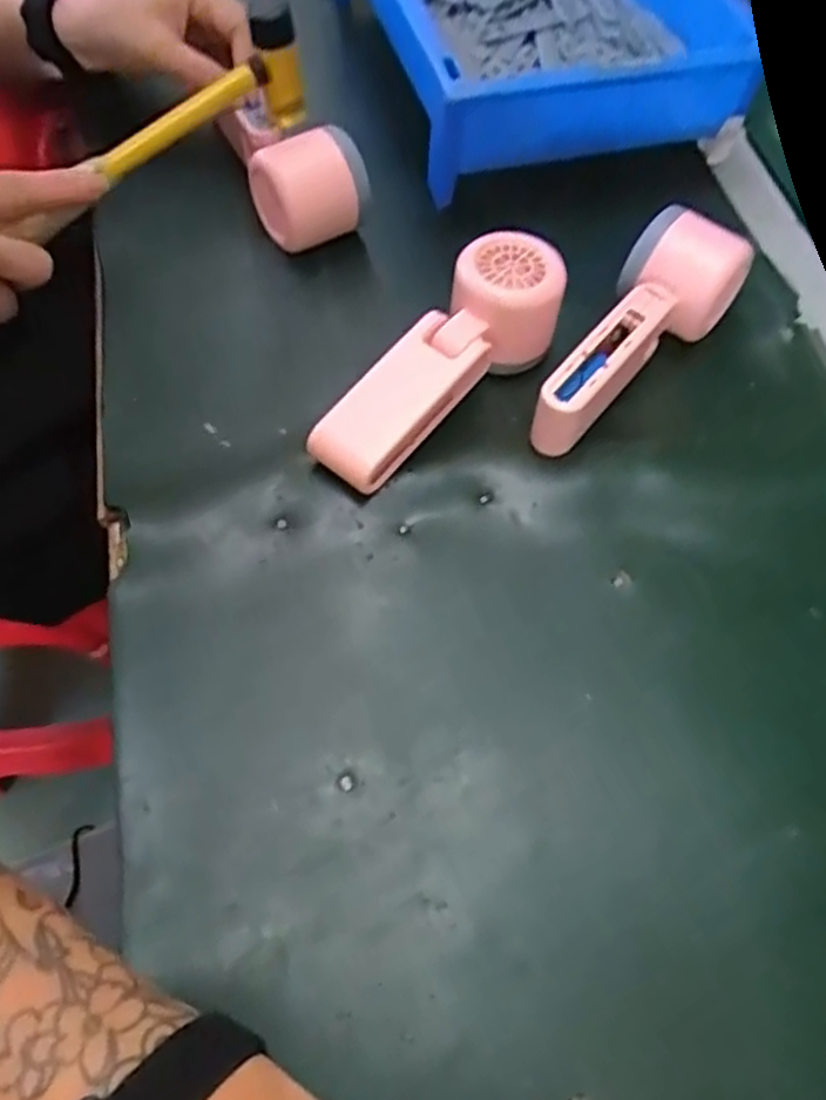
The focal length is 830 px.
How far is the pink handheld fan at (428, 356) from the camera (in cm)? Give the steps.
Opposite edges: (553, 246), (350, 487)
Real size across the line of sight ≈ 16.2 cm
Size in the image = √((553 - 350)² + (487 - 246)²) = 315 px
Distance from the camera = focal length · real size / size in the image = 830 · 16.2 / 315 = 42.7 cm
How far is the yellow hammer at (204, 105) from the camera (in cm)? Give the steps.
Opposite edges: (288, 5), (110, 185)
Real size across the line of sight ≈ 13.2 cm
Size in the image = √((288 - 110)² + (185 - 5)²) = 253 px
Distance from the camera = focal length · real size / size in the image = 830 · 13.2 / 253 = 43.3 cm
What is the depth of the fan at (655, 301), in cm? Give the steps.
Opposite edges: (709, 219), (553, 457)
Real size across the line of sight ≈ 15.0 cm
Size in the image = √((709 - 553)² + (457 - 219)²) = 285 px
Distance from the camera = focal length · real size / size in the image = 830 · 15.0 / 285 = 43.7 cm
